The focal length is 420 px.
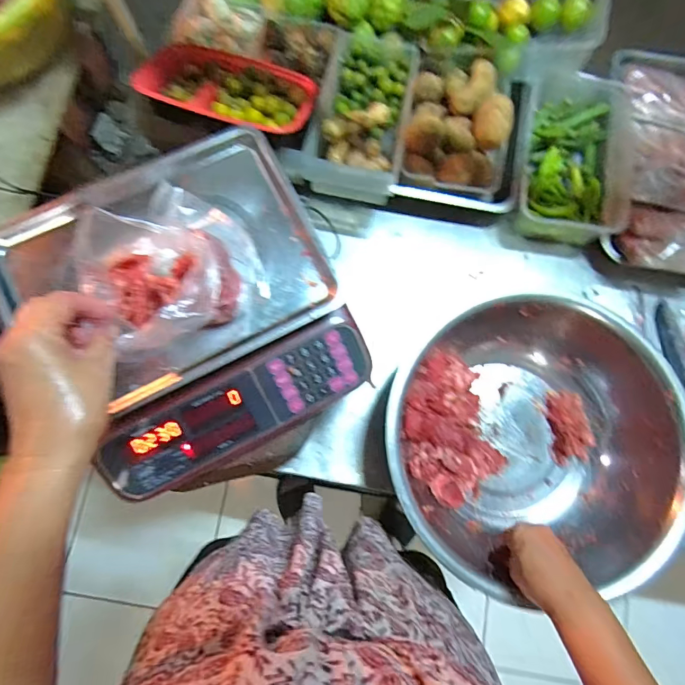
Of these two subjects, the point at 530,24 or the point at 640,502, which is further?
the point at 530,24

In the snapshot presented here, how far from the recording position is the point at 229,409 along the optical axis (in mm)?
473

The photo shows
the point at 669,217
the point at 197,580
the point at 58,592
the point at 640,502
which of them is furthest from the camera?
the point at 669,217

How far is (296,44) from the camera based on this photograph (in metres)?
0.66

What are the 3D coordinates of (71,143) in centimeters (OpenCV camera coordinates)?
(-45.6, -33.5, 70.6)

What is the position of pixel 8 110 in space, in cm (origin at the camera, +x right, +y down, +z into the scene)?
(-41.6, -28.8, 52.2)

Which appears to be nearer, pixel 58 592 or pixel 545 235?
pixel 58 592

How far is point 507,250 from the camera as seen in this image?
0.69 metres

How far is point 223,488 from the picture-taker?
1208 millimetres

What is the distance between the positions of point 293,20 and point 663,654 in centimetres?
184.6

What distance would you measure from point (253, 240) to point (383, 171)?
23.3 cm

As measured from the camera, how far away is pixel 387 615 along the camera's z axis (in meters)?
0.38

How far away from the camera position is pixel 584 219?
0.66 meters

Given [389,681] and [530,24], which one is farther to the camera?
[530,24]

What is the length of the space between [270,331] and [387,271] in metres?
0.33

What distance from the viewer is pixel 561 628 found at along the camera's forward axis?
399mm

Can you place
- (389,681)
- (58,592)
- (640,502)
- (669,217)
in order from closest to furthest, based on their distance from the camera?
(389,681)
(58,592)
(640,502)
(669,217)

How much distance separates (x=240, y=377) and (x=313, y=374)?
0.08m

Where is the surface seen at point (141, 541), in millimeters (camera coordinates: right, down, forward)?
(-538, 533, 1123)

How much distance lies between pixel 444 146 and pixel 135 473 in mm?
621

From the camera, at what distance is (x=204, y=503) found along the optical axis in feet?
3.90

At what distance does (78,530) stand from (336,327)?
99.2 centimetres

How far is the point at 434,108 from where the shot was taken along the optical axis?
66.9 centimetres
